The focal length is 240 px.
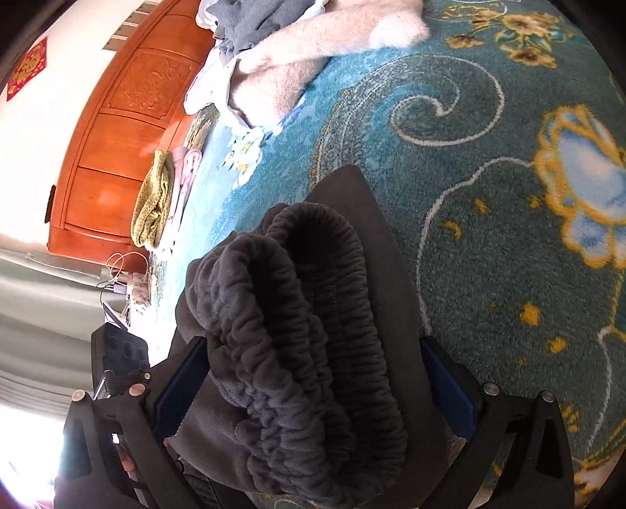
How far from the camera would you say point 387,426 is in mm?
83

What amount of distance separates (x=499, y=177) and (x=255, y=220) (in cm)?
22.0

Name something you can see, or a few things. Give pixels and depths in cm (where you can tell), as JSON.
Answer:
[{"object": "ruffled elastic waistband", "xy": [304, 332], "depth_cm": 9.2}, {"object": "olive folded cloth", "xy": [152, 204], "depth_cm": 48.5}, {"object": "wooden headboard", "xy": [126, 129]}]

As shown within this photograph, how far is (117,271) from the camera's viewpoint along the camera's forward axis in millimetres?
863

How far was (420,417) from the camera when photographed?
8.2 centimetres

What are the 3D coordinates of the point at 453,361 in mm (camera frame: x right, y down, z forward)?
(57, 37, 79)

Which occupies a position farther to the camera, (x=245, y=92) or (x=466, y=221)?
(x=245, y=92)

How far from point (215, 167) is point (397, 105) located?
38.7 centimetres

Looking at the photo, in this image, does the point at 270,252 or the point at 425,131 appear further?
the point at 425,131

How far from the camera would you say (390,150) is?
0.13m

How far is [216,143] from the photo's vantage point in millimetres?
461

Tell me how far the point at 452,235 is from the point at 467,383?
0.07 metres

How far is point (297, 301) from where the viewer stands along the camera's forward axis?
0.09 meters

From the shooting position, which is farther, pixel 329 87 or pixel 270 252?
pixel 329 87

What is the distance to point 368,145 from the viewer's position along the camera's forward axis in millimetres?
146

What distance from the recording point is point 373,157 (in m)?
0.14

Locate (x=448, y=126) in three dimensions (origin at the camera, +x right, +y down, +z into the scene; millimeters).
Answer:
(78, -81, 103)

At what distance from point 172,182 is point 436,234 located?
23.79 inches
